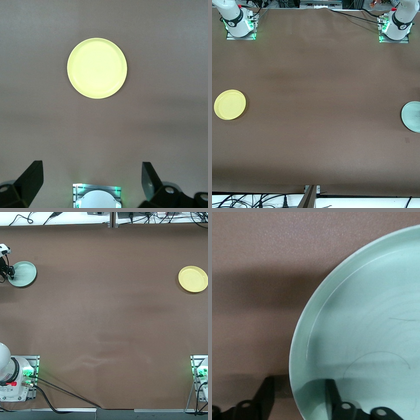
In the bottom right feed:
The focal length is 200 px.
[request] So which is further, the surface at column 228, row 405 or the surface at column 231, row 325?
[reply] The surface at column 228, row 405.
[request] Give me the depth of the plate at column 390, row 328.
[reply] 14.2 cm.
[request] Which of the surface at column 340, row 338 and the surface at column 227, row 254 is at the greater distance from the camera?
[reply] The surface at column 340, row 338.
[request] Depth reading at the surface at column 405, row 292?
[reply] 13.4 cm.
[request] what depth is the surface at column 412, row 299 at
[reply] 13.6 cm.
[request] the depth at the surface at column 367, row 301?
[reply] 13.5 cm.
